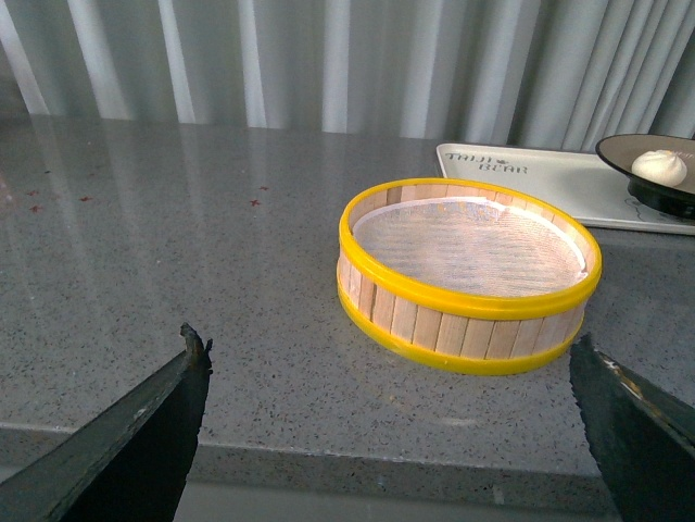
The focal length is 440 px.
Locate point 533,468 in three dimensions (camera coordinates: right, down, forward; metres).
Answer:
(0.110, 0.118, 0.254)

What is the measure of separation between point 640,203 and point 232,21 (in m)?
0.703

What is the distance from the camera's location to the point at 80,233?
46.1 centimetres

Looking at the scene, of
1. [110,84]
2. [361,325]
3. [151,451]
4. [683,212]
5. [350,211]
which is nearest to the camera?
[151,451]

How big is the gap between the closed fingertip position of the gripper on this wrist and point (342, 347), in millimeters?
233

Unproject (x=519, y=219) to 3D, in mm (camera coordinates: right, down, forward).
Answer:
(176, -50, 441)

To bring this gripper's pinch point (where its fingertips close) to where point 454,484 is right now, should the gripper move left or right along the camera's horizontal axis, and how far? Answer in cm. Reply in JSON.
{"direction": "right", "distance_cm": 5.6}

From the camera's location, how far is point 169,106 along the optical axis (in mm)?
832

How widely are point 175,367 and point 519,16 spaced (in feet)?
2.575

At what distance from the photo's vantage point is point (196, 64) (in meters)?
0.767

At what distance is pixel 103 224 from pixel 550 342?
462mm

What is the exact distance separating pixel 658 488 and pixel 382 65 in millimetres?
798

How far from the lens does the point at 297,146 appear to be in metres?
0.749

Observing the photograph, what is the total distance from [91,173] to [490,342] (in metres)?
0.581

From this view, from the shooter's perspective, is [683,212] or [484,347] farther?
[683,212]

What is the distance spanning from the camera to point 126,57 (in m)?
0.781

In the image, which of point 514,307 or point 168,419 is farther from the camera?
point 514,307

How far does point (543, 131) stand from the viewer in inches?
31.31

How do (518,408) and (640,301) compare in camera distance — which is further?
(640,301)

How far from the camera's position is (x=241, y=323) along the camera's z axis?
35.0cm

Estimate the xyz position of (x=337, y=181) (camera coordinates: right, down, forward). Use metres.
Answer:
(-0.014, -0.125, 0.621)

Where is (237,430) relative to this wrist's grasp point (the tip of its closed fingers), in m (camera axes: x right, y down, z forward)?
(-0.077, 0.079, 0.165)

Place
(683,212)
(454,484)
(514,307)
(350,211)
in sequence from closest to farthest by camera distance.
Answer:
1. (454,484)
2. (514,307)
3. (350,211)
4. (683,212)

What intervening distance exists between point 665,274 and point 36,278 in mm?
615

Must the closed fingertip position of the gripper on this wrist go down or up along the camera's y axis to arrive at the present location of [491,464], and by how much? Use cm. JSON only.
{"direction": "down", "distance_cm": 9.5}

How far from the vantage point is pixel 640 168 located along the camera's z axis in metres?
0.551

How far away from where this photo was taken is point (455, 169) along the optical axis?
0.702 metres
